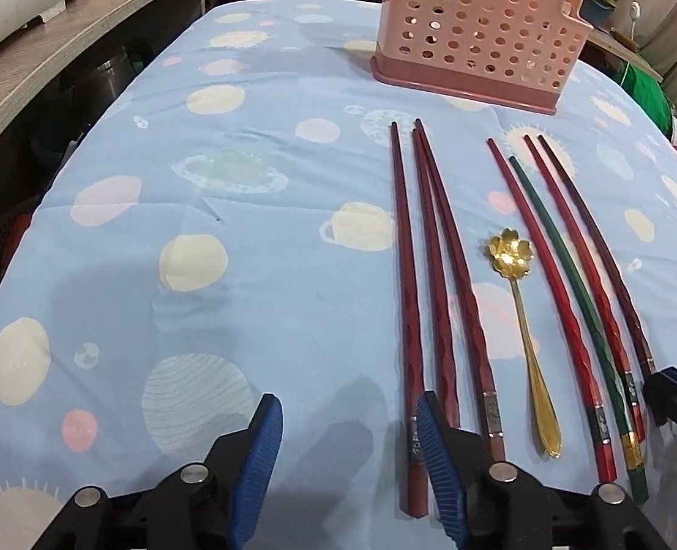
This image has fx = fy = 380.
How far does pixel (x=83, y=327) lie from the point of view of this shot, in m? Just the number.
0.148
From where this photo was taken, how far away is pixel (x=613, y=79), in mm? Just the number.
772
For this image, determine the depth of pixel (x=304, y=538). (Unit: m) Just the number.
0.111
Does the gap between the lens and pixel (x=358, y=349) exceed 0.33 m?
No.
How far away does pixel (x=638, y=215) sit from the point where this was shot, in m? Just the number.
0.235
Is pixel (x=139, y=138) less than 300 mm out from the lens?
Yes.
